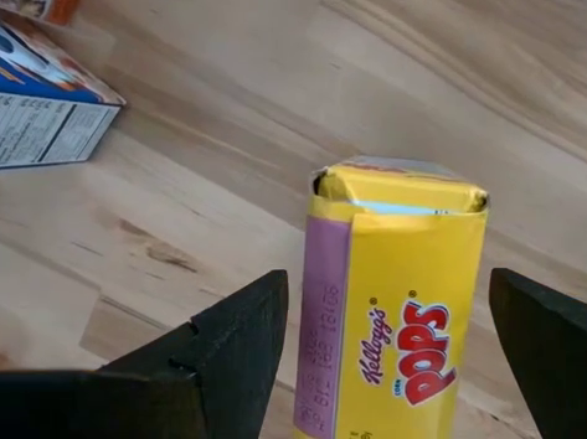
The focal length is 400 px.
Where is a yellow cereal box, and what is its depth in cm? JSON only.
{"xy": [398, 216], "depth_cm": 8.4}
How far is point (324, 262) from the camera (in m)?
0.088
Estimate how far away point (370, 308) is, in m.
0.088
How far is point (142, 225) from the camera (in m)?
0.226
